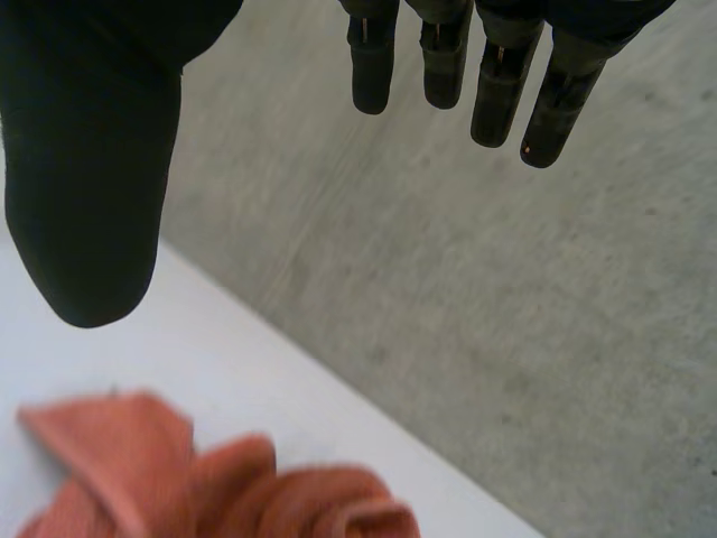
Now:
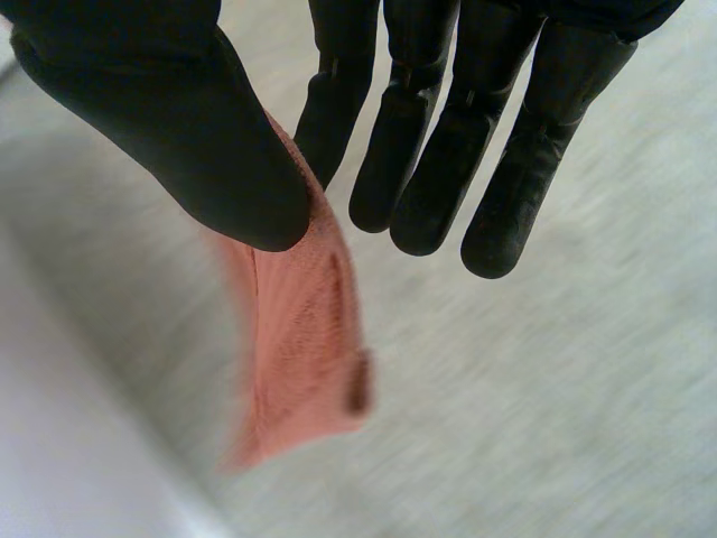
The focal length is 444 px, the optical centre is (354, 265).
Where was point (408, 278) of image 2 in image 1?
[493, 164]
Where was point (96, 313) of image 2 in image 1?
[225, 259]
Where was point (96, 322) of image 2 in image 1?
[228, 266]
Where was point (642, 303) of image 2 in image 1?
out of view
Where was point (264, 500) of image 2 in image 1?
[409, 374]
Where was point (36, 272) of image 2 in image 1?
[165, 238]
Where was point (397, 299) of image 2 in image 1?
[487, 185]
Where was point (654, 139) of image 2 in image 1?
out of view
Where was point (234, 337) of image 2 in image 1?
[349, 252]
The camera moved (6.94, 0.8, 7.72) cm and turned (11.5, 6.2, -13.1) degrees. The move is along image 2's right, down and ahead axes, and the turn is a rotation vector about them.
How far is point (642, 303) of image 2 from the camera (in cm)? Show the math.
In image 1: out of view, so can't triangulate
Depth by eye ≈ 50.6 cm
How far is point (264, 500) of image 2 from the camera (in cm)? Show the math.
In image 1: (409, 374)
Lens distortion: small
Corrected for the turn = (409, 374) rotated by (-11.5, -6.2, 13.1) degrees = (325, 478)
Shift in x = 325 − 264 = 61 px
Pixels from centre = 325 − 354 = -29 px
Depth = (focal length × move right − pixels from centre × move ahead) ÷ shift = (444 × 6.94 − (-29) × 7.72) ÷ 61 = (3081.36 − (-223.88)) ÷ 61 = 3305.24 ÷ 61 = 54.2 cm
